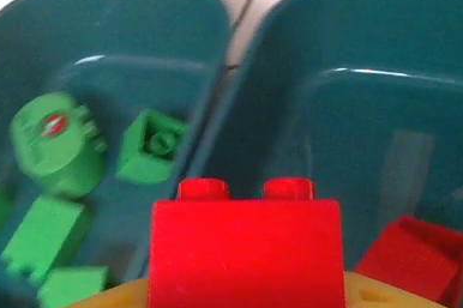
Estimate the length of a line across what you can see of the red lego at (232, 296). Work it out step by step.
True size ≈ 2.5 cm
Endpoints: (149, 296), (343, 296)
Size in pixels = 343 − 149 = 194 px
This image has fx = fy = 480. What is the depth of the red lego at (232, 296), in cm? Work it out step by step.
Depth = focal length × true size / size in pixels = 480 × 2.5 / 194 = 6.2 cm
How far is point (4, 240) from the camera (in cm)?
27.5
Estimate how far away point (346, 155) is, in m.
0.268
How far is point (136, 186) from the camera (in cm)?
28.1
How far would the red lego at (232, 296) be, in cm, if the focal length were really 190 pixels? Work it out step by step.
Depth = focal length × true size / size in pixels = 190 × 2.5 / 194 = 2.4 cm
